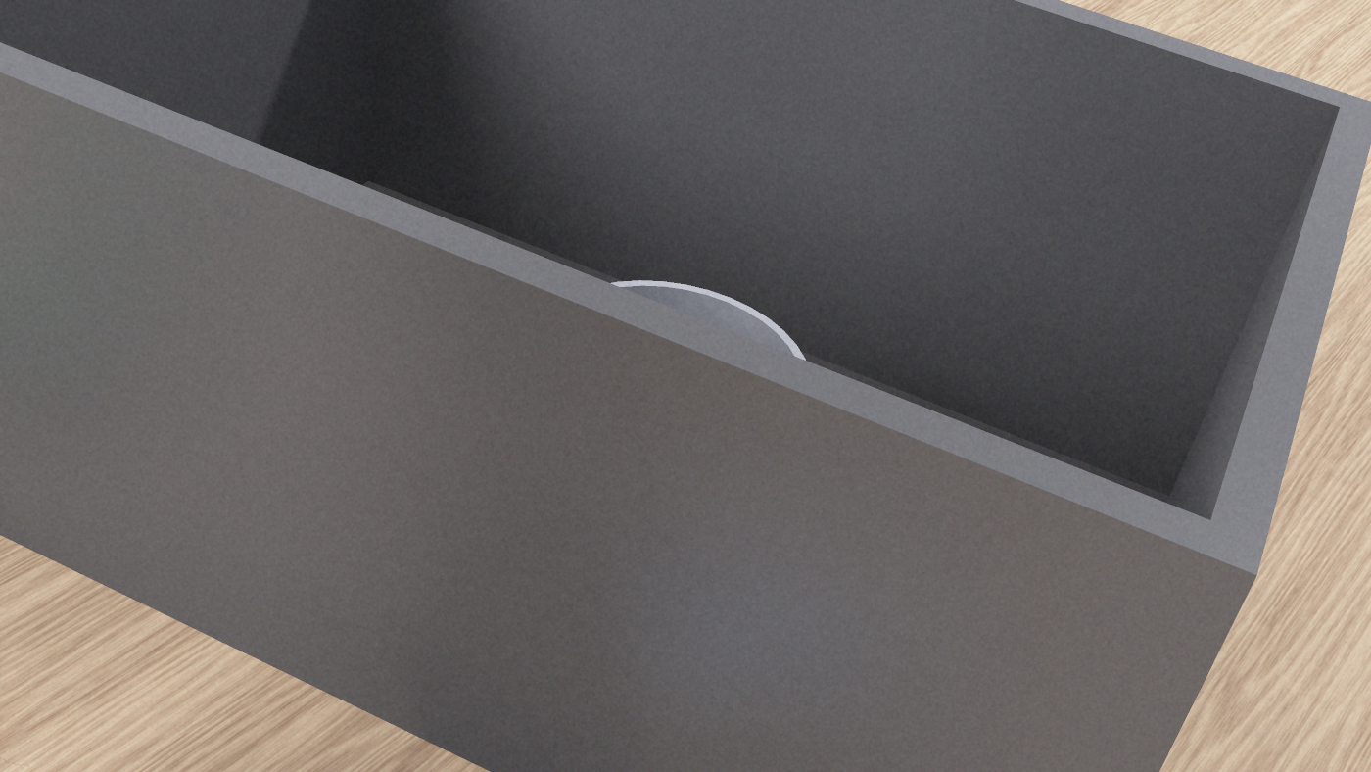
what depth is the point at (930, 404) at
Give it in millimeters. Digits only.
669
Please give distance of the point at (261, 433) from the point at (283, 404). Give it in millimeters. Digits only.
15
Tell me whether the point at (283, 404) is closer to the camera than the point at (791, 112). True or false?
true
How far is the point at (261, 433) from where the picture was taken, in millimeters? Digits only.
462
